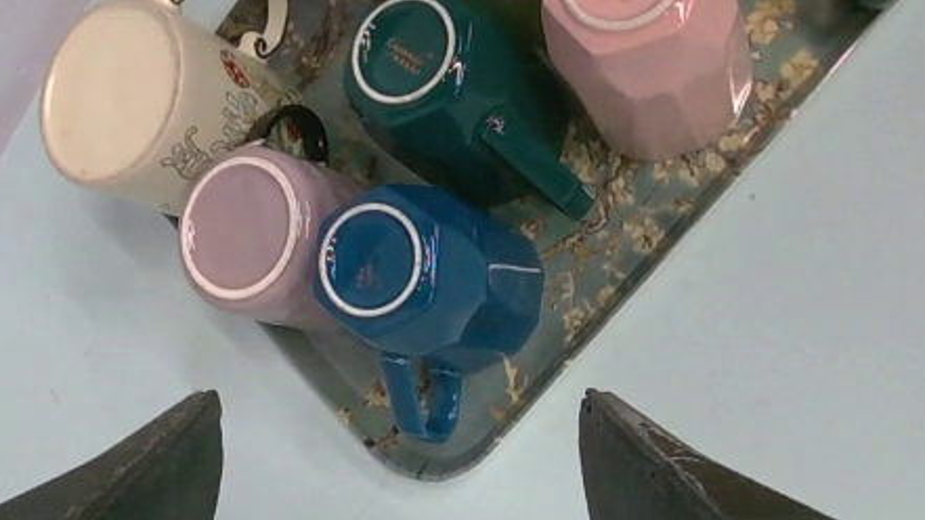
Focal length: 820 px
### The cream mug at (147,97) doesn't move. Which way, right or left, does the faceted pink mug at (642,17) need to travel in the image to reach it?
left

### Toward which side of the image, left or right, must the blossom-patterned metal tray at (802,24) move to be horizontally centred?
left

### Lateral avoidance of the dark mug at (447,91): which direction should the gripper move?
left

